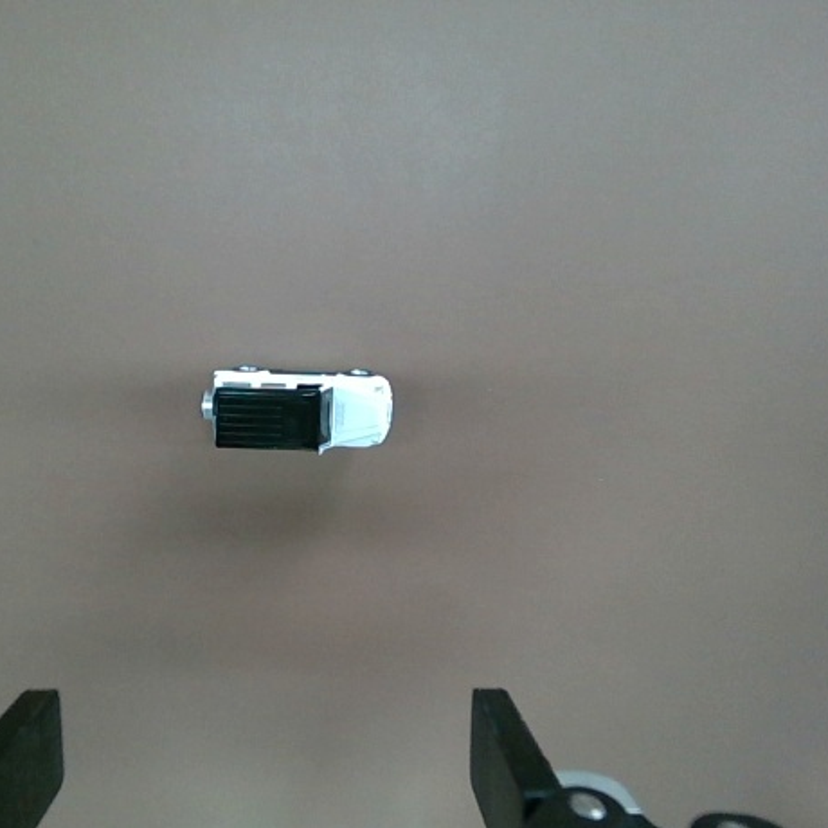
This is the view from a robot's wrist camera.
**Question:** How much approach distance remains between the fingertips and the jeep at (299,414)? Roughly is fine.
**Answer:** 0.30m

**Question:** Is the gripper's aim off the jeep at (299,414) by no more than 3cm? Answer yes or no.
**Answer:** no

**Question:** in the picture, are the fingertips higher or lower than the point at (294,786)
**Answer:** higher

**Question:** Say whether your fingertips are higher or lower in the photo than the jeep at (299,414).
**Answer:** lower

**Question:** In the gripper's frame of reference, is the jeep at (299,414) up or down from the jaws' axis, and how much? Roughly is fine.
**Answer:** up: 0.05m

